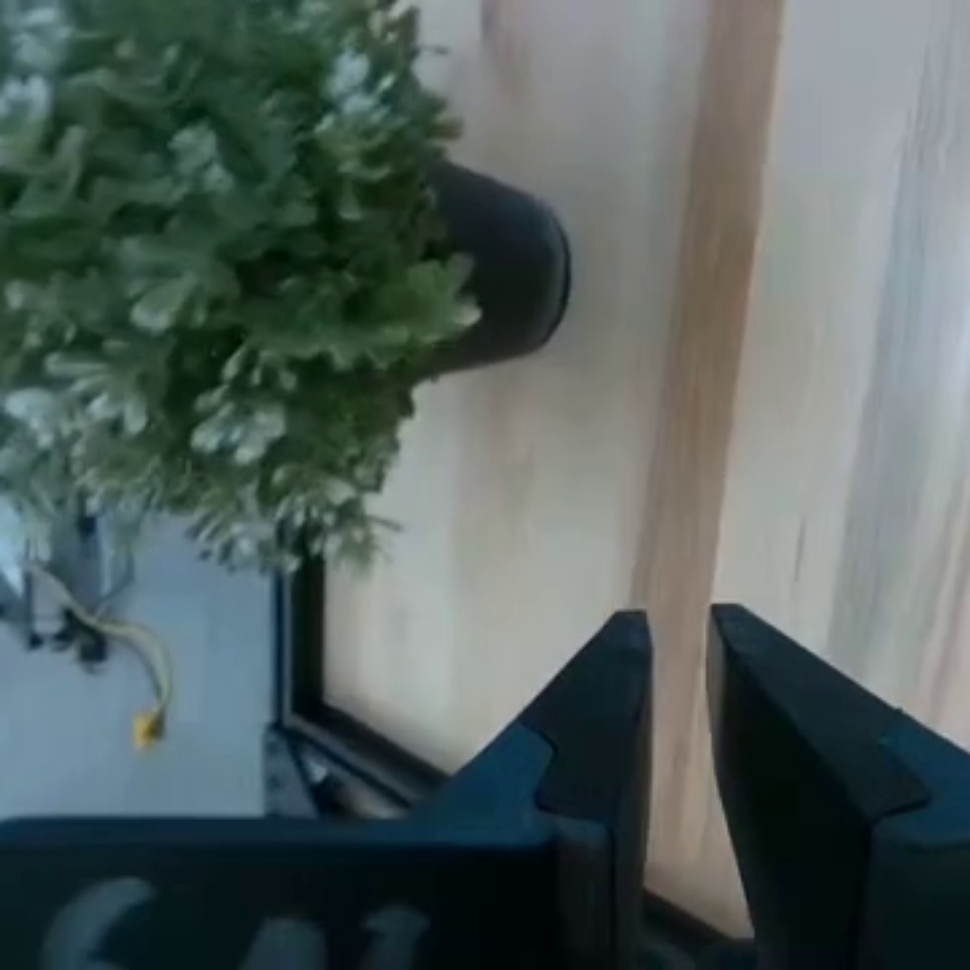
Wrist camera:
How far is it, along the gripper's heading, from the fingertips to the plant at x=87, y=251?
8.7 cm
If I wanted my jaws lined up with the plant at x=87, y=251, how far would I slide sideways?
11.4 cm to the left
